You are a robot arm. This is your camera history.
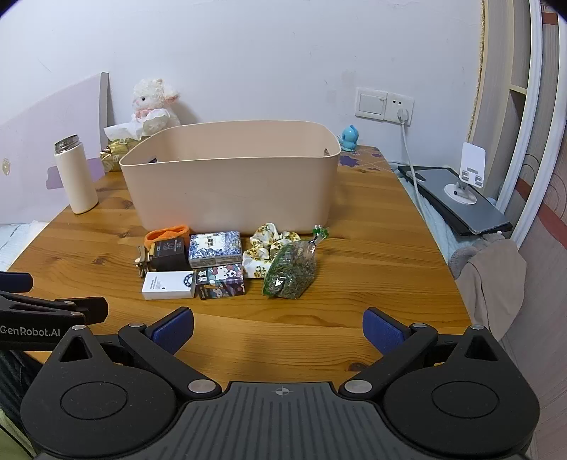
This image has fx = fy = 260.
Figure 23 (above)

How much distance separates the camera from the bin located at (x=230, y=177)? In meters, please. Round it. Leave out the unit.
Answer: 0.29
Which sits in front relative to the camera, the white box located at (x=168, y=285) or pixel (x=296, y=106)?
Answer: white box located at (x=168, y=285)
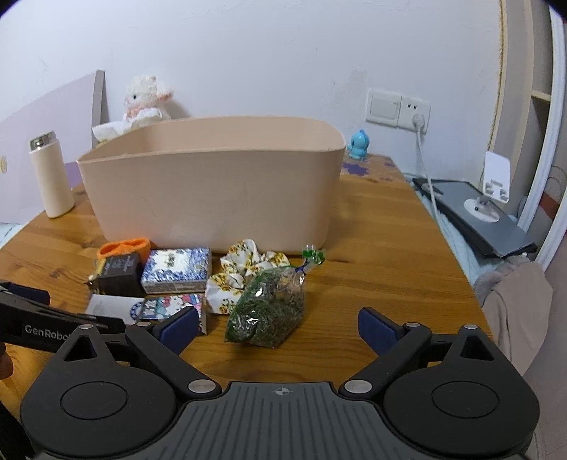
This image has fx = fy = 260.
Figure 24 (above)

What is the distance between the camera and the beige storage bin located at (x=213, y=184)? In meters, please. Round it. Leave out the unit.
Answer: 0.21
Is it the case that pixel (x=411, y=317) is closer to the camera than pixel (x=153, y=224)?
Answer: yes
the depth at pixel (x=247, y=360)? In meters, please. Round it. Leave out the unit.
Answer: 0.18
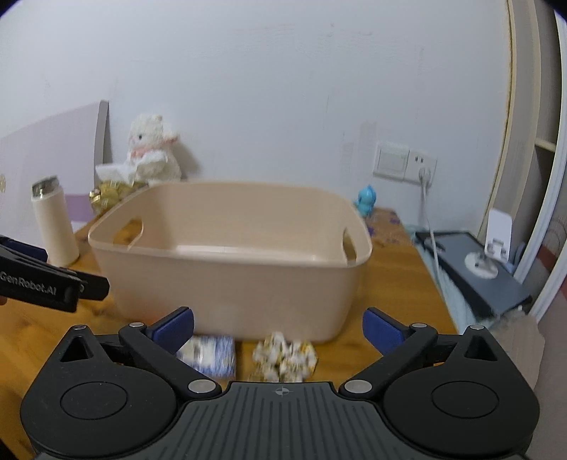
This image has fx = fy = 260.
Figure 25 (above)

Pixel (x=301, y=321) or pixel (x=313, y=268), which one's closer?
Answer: pixel (x=313, y=268)
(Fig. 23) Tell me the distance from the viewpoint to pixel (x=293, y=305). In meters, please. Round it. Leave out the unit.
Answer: 0.27
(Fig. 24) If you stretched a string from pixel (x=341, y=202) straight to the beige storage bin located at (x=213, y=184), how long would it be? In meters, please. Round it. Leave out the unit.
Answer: 0.23
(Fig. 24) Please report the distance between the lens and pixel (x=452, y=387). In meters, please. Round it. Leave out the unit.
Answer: 0.05
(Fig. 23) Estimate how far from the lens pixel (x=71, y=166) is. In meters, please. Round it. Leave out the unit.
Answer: 0.35
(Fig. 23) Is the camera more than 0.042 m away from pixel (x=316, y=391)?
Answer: yes
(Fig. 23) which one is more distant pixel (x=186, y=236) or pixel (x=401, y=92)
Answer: pixel (x=401, y=92)
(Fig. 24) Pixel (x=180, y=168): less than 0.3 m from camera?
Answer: yes
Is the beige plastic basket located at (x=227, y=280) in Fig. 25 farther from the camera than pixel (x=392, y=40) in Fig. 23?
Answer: no
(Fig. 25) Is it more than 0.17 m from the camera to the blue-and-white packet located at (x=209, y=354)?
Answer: yes
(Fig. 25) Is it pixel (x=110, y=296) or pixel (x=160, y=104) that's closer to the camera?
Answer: pixel (x=110, y=296)
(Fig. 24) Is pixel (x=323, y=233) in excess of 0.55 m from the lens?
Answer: no
